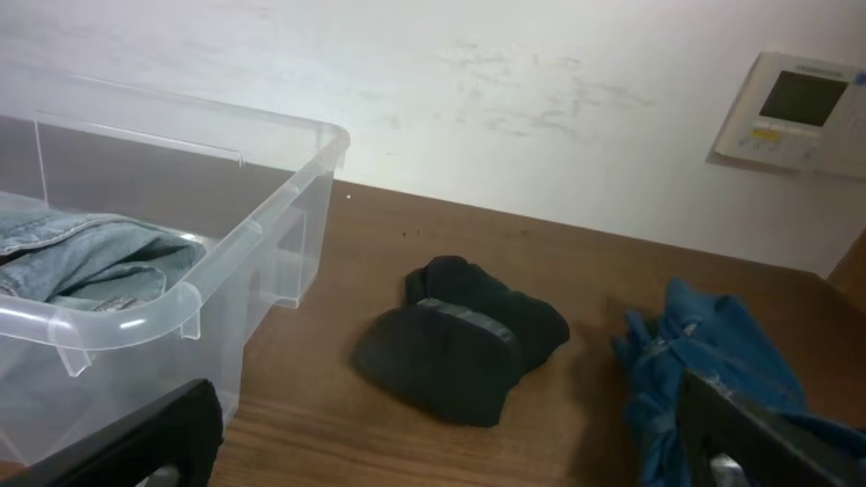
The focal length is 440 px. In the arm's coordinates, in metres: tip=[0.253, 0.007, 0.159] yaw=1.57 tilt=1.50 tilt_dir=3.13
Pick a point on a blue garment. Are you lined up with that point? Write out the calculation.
Blue garment: at (98, 263)
Where the gripper would land if lowered vertically: below the picture
Gap right in the picture ≈ -0.235 m
Gap up in the picture ≈ 0.219 m
Picture right, in the arm's axes = (cos(yaw), sin(yaw)) = (cos(1.57), sin(1.57)) = (0.001, 1.000)
Picture up, in the arm's axes = (-sin(yaw), cos(yaw)) = (-1.000, 0.001)
Move = gap right * picture right + gap up * picture up = -0.235 * (0.001, 1.000) + 0.219 * (-1.000, 0.001) = (-0.219, -0.235) m
New position = tip + move = (0.253, 0.007) + (-0.219, -0.235) = (0.034, -0.228) m
Distance to move = sqrt((-0.219)^2 + (-0.235)^2) = 0.321 m
Lined up (within 0.02 m)? 0.321 >= 0.02, so no
